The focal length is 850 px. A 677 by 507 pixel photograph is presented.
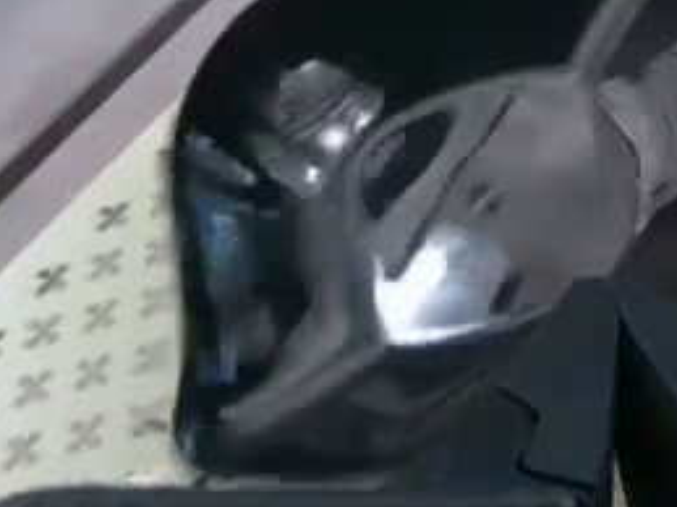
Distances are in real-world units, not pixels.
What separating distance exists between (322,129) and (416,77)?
21 mm

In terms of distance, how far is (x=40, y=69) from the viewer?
200.8cm

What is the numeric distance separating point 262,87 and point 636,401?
0.107 meters

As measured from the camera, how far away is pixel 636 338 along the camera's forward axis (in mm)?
84

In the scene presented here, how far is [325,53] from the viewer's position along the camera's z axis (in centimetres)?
16.8

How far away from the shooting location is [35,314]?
17.7 centimetres

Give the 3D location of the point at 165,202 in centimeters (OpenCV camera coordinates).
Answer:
(-3.3, -1.1, 18.0)

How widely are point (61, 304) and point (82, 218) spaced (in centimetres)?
1.9

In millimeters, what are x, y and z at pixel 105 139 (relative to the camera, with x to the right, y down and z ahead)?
(-446, -229, 1804)

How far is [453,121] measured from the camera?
0.159 metres

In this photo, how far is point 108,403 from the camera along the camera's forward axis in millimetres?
160

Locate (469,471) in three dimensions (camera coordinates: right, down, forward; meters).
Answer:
(0.009, 0.016, 0.062)

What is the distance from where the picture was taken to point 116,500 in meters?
0.039

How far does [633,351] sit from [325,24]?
0.106 metres

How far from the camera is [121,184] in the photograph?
187mm

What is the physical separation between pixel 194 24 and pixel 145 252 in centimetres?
181.4

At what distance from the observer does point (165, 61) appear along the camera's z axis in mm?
1869
